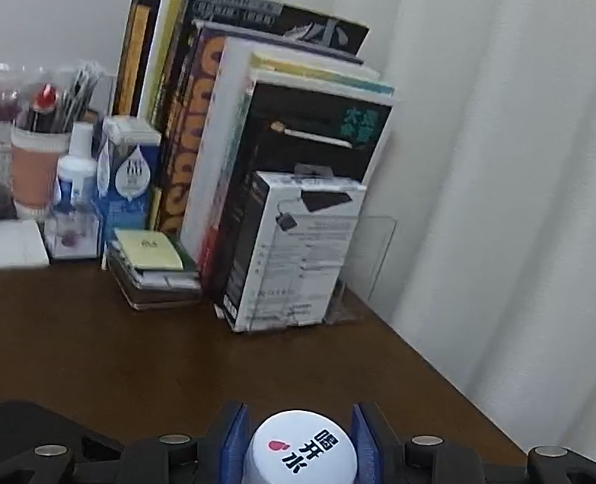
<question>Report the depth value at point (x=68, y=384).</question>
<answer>Around 15.7 inches.</answer>
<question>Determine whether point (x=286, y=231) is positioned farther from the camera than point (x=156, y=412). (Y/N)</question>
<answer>Y.</answer>
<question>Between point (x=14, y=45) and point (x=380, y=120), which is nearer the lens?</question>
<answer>Point (x=380, y=120).</answer>
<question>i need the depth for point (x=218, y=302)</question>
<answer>Around 21.2 inches.</answer>
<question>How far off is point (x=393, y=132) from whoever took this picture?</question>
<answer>Around 24.2 inches.</answer>
